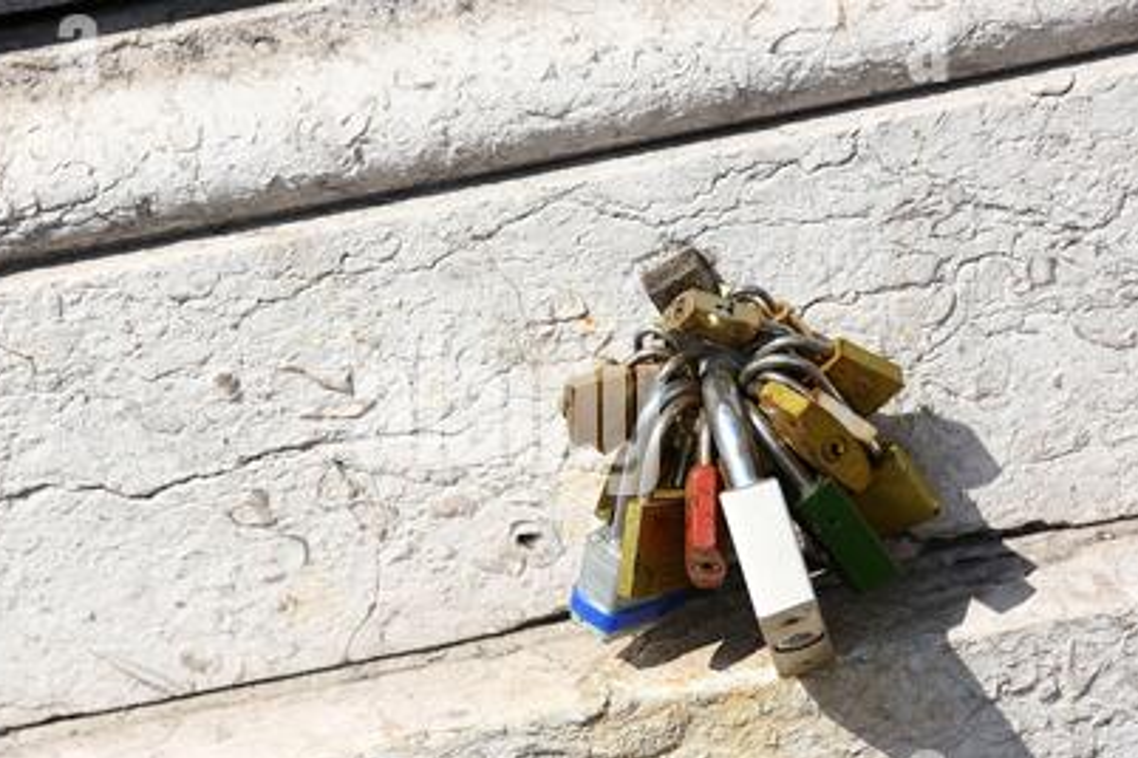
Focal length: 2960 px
Query: width of the bundle of padlocks at (740, 465)?
Result: roughly 3.6 inches
Query: Real size comparison: the padlock shackle at (644, 434) versus the padlock at (762, 535). Which is bigger?
Result: the padlock
Query: What is the direct line distance between the bundle of padlocks at (740, 465) and the padlock shackle at (644, 434)?
Result: roughly 1.3 inches
Query: Longest side of the red padlock at (703, 519) — how long?
Result: roughly 1.9 inches
